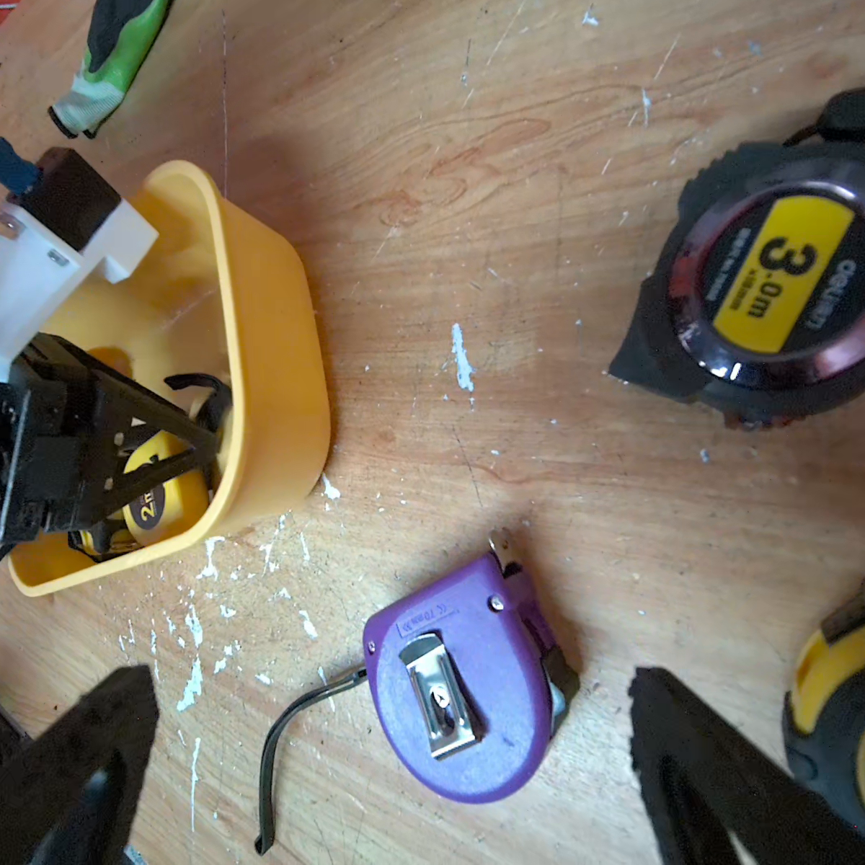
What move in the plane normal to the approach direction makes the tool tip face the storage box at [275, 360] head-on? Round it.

5 cm left, then 2 cm up

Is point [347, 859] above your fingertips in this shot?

no

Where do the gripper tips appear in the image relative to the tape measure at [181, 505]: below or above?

below

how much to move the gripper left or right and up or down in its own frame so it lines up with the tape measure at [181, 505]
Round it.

12 cm left, then 7 cm down

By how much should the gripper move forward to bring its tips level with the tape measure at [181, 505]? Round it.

16 cm

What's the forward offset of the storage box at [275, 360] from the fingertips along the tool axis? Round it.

13 cm

